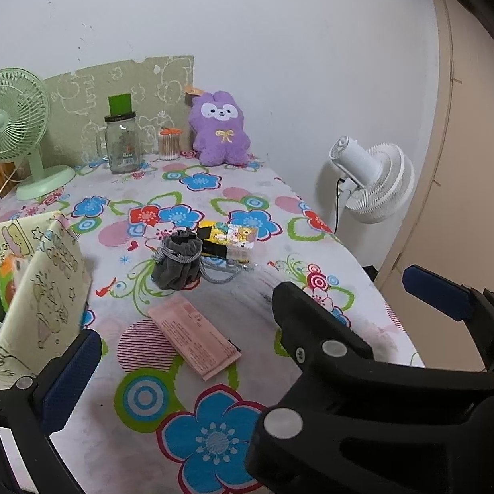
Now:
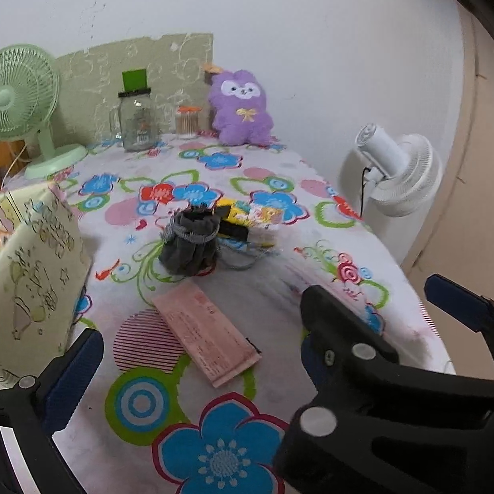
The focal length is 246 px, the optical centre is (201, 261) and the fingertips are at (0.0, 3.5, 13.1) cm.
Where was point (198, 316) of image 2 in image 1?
[187, 323]
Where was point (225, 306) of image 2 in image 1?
[209, 315]
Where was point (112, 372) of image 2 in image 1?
[118, 374]
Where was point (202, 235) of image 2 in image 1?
[188, 255]
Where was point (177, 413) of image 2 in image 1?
[176, 404]
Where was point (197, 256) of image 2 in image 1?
[184, 273]
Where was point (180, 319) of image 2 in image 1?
[172, 327]
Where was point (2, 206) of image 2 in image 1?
[9, 232]
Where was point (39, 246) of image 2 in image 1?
[52, 269]
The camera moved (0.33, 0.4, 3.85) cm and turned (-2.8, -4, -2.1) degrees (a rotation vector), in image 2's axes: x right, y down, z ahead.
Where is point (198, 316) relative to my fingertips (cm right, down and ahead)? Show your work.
In image 1: (187, 323)
Lens distortion: small
Without the rotation = (187, 323) rotated by (2.8, 4, 2.1) degrees = (202, 310)
Shift in y = 310 - 316 = -6 px, too small to triangulate
Depth ~ 18.1 cm
Right of the camera = (x - centre x) * depth / focal length = (198 - 201) * 18.1 / 246 = -0.2 cm
Down from the camera = (y - centre y) * depth / focal length = (316 - 261) * 18.1 / 246 = 4.0 cm
Offset = (right, down, depth) - fingertips = (-0.2, 4.0, 18.1) - (0.0, 3.5, 13.1) = (-0.2, 0.5, 5.0) cm
Between the fingers? no
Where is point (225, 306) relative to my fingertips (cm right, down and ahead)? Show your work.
In image 1: (209, 315)
Lens distortion: small
Without the rotation = (209, 315) rotated by (2.8, 4, 2.1) degrees = (224, 303)
Shift in y = 303 - 306 = -3 px, too small to triangulate
Depth ~ 19.8 cm
Right of the camera = (x - centre x) * depth / focal length = (225 - 201) * 19.8 / 246 = 1.9 cm
Down from the camera = (y - centre y) * depth / focal length = (306 - 261) * 19.8 / 246 = 3.6 cm
Offset = (right, down, depth) - fingertips = (1.9, 3.6, 19.8) - (0.0, 3.5, 13.1) = (1.9, 0.1, 6.7) cm
Between the fingers? no
